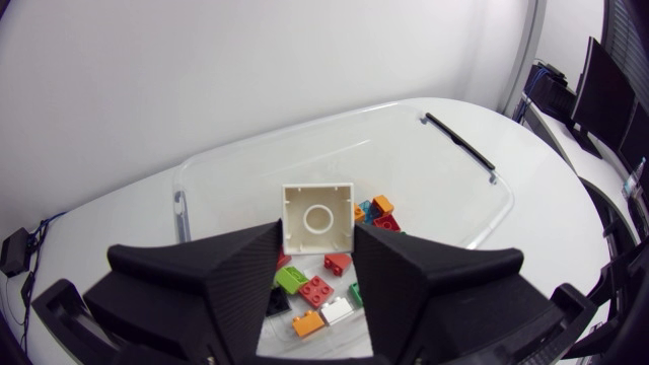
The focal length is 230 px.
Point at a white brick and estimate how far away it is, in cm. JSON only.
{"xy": [316, 215], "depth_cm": 10.1}
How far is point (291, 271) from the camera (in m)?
0.266
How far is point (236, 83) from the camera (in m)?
0.417
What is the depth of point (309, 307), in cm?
24.9
